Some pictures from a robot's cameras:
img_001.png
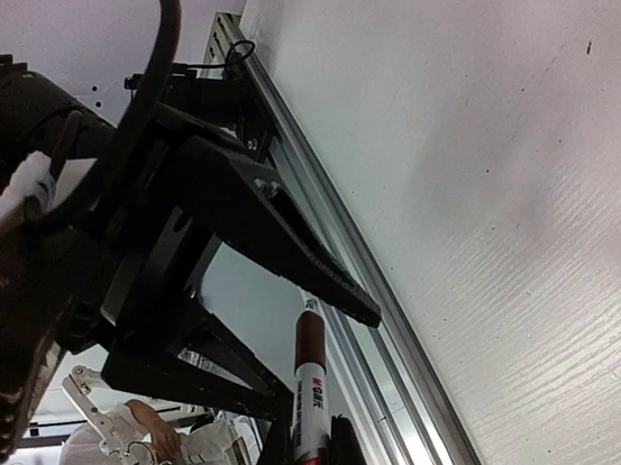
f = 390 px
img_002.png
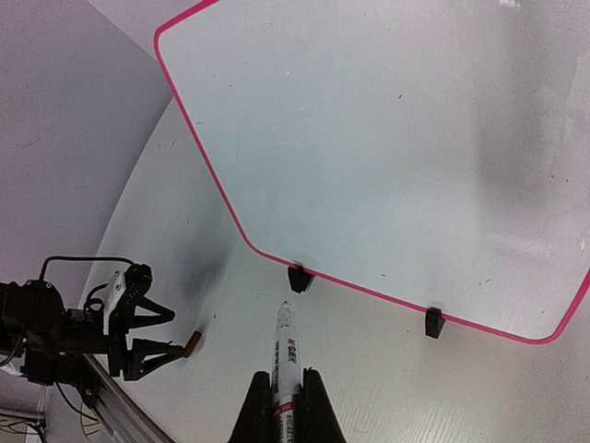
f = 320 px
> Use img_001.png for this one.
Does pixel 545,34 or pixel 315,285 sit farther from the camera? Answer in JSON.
{"result": "pixel 545,34"}
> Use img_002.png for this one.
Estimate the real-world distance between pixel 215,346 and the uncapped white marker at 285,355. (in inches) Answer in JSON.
{"result_in": 13.1}
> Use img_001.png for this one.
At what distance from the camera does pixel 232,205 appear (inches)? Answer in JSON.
{"result_in": 4.6}
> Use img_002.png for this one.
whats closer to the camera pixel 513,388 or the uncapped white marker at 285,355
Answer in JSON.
{"result": "uncapped white marker at 285,355"}
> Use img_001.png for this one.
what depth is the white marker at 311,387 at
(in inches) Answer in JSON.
{"result_in": 4.4}
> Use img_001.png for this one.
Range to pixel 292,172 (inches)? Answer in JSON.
{"result_in": 15.2}
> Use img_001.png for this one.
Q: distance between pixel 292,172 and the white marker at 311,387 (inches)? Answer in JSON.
{"result_in": 11.6}
